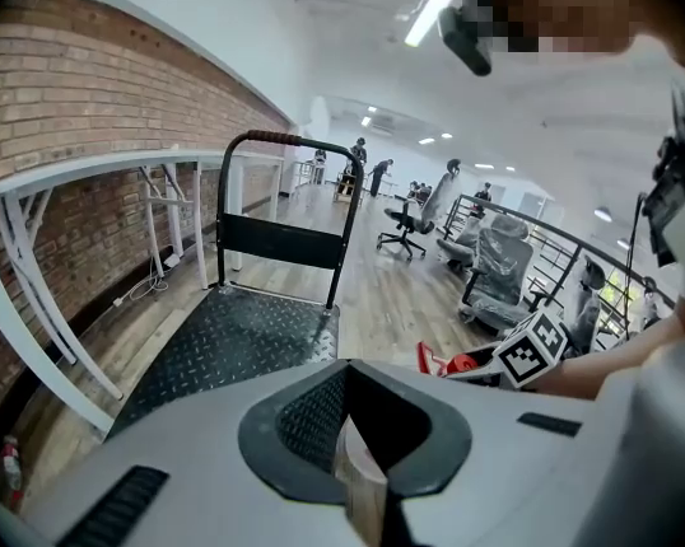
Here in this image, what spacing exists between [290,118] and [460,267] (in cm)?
336.5

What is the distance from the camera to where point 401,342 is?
1010 millimetres

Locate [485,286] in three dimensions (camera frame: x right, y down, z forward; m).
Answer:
(1.160, 0.114, 1.344)

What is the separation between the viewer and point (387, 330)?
1.079 meters

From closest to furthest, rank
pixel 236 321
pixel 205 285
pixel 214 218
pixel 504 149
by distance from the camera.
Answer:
pixel 236 321, pixel 205 285, pixel 214 218, pixel 504 149

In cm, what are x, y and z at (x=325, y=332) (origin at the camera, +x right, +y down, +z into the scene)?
(-6.8, 23.6, 74.5)

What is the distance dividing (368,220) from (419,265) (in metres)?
1.571

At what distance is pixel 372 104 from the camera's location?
9.115 feet

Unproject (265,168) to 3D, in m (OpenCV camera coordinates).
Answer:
(-1.149, -1.562, 2.522)

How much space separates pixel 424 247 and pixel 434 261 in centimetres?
47.4

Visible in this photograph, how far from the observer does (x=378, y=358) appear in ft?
2.924

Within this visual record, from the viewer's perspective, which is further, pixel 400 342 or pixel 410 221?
pixel 410 221

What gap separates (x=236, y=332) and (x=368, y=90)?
162.44 inches

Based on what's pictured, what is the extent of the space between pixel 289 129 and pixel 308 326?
3716 millimetres

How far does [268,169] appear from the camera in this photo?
263.2 cm

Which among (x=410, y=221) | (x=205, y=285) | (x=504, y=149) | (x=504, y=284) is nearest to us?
(x=205, y=285)

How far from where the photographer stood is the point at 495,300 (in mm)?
1126

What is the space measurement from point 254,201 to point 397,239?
2027mm

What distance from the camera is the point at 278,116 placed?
230.2cm

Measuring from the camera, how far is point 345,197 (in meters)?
4.317

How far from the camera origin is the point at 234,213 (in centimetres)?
102.3

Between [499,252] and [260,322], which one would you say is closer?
[260,322]

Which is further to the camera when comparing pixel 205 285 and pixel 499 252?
pixel 499 252
